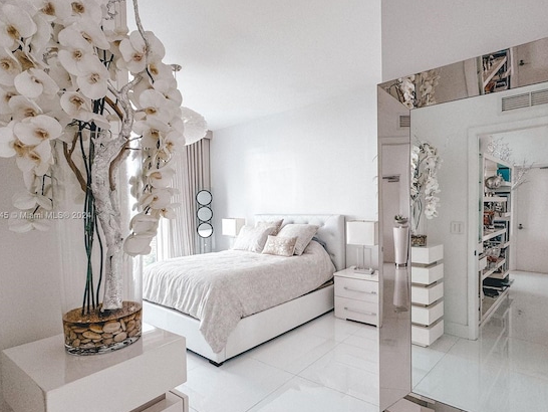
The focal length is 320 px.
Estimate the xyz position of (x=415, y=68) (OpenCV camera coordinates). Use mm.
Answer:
(740, -715, 1699)

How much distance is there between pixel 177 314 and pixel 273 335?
907mm

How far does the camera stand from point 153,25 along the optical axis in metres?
2.54

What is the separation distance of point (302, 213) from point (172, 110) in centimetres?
394

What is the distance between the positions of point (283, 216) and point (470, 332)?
3.37 m

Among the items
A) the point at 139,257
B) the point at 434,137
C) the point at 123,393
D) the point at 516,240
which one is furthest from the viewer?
the point at 434,137

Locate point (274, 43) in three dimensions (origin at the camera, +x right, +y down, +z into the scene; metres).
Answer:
(0.01, -1.38, 2.82)

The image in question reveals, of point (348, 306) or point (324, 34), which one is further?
point (348, 306)

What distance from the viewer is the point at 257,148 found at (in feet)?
17.2

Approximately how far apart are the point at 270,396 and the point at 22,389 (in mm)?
1737

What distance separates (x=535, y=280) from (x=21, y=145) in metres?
1.78

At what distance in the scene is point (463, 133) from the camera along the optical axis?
60.3 inches

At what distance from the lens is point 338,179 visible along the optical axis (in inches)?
168

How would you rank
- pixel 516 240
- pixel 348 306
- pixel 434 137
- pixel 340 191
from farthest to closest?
pixel 340 191, pixel 348 306, pixel 434 137, pixel 516 240

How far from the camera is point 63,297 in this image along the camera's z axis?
0.85 metres

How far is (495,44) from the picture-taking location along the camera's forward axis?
1.45 meters

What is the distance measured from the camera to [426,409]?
160cm

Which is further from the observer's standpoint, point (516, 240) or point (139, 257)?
point (516, 240)

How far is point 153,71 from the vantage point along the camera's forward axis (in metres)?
0.80

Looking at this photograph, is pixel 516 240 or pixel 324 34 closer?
pixel 516 240

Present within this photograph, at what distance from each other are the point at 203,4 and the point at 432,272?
226cm

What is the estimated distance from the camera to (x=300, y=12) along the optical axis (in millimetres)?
2387

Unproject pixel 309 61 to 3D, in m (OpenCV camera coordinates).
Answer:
(0.35, -1.40, 3.19)
